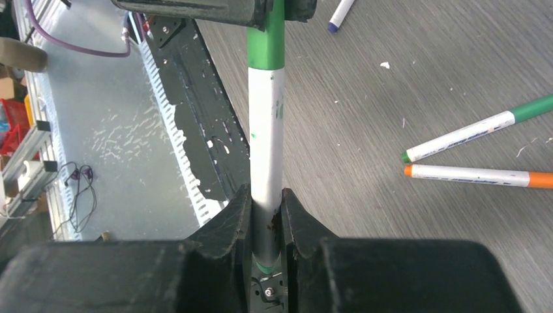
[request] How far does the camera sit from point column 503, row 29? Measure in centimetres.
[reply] 24.6 centimetres
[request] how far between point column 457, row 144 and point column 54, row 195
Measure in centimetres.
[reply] 81.6 centimetres
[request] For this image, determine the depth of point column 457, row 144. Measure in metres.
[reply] 0.255 metres
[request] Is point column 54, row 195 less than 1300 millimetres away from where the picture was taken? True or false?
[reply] true
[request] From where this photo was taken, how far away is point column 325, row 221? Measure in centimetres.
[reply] 32.2 centimetres
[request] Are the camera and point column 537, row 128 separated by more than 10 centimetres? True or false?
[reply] true
